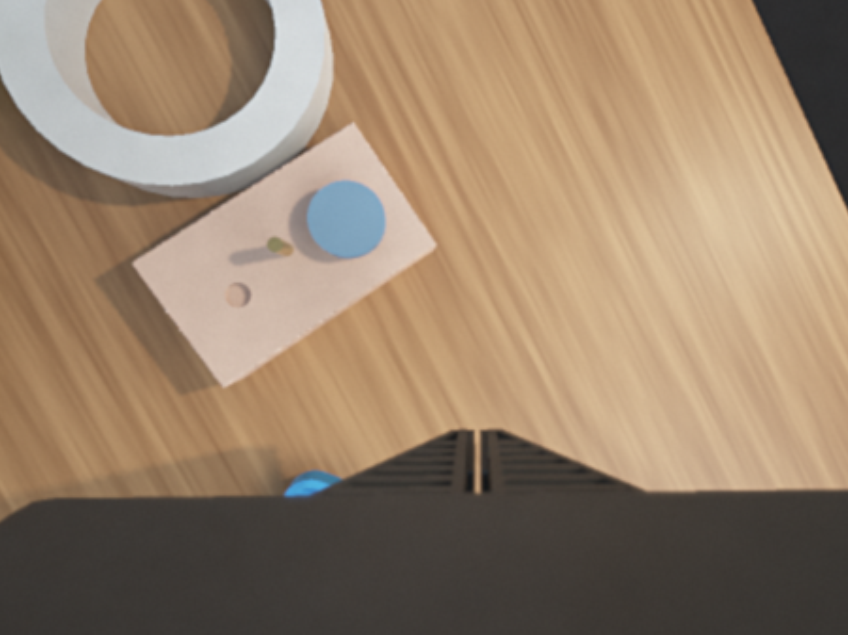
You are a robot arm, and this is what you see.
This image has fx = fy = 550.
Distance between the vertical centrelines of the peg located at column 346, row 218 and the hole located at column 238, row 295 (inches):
1.8
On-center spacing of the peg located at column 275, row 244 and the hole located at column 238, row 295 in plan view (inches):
0.9
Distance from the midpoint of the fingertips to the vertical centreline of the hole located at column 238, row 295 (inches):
3.5
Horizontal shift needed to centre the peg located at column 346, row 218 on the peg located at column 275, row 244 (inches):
1.0
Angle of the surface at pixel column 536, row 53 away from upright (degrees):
90
